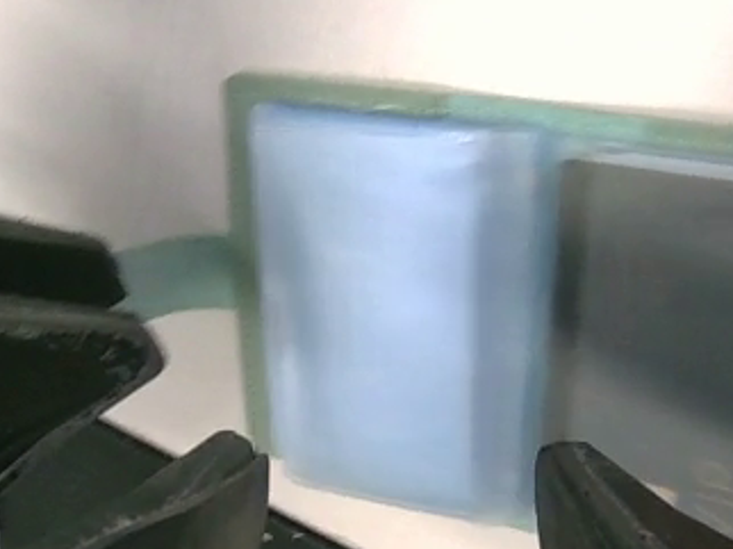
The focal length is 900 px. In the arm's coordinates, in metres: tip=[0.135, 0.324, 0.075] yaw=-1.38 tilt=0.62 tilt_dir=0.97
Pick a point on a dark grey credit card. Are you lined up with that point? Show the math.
Dark grey credit card: at (695, 281)
Going straight down, the gripper lands at: (523, 327)
Gap right in the picture ≈ 0.035 m
Gap up in the picture ≈ 0.017 m
Picture right, in the arm's axes = (cos(yaw), sin(yaw)) = (cos(-1.38), sin(-1.38)) = (0.190, -0.982)
Picture up, in the arm's axes = (-sin(yaw), cos(yaw)) = (0.982, 0.190)
Move = gap right * picture right + gap up * picture up = 0.035 * (0.190, -0.982) + 0.017 * (0.982, 0.190) = (0.023, -0.031) m
New position = tip + move = (0.135, 0.324) + (0.023, -0.031) = (0.158, 0.293) m
Distance to move = sqrt(0.023^2 + (-0.031)^2) = 0.039 m
Lined up (within 0.02 m)? 0.039 >= 0.02, so no
